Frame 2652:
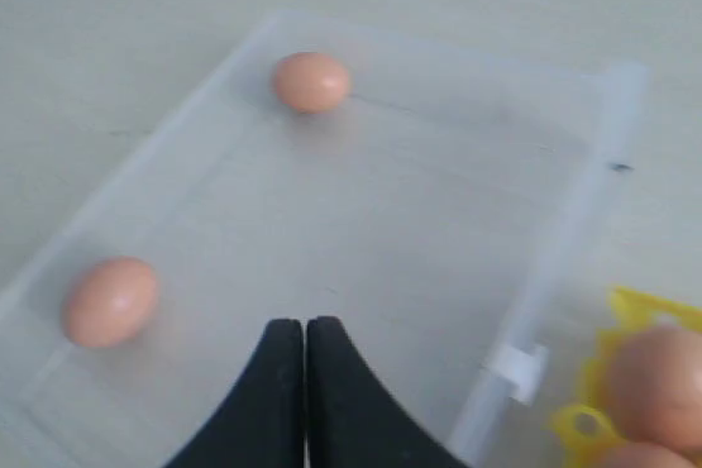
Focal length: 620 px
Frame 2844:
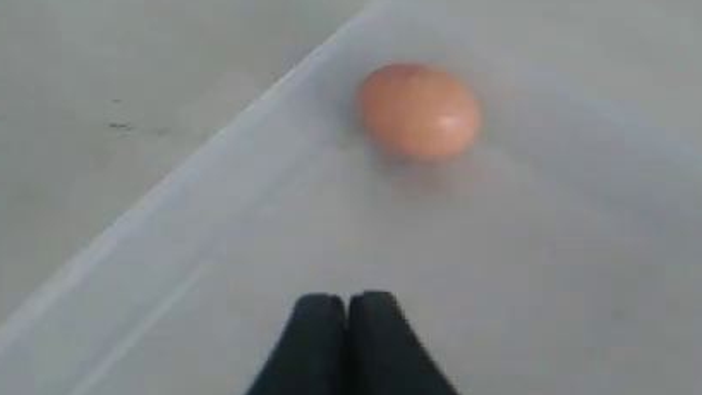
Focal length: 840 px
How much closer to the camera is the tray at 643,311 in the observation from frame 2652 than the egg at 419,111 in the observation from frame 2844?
6.2 centimetres

